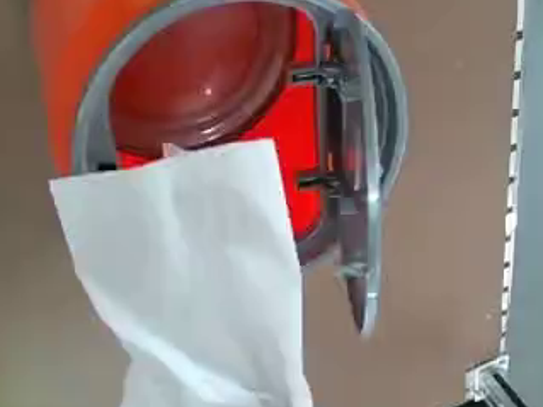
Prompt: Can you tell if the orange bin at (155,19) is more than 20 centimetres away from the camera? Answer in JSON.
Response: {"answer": true}

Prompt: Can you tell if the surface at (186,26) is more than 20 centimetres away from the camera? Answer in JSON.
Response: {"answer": true}

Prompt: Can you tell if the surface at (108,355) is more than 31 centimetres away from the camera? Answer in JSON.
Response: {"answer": true}

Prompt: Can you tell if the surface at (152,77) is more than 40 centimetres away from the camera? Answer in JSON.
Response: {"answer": true}

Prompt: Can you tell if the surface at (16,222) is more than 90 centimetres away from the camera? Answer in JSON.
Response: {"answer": false}

